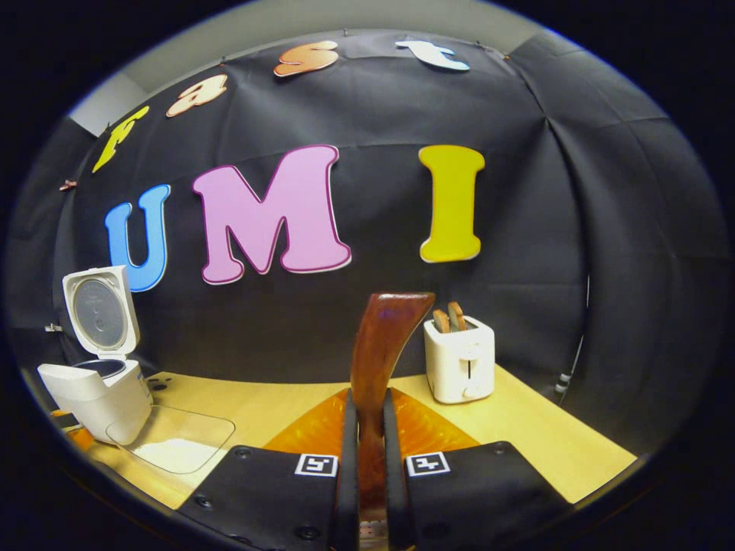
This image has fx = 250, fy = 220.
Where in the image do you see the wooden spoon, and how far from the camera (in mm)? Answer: (381,344), 101 millimetres
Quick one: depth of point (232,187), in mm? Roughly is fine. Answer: 459
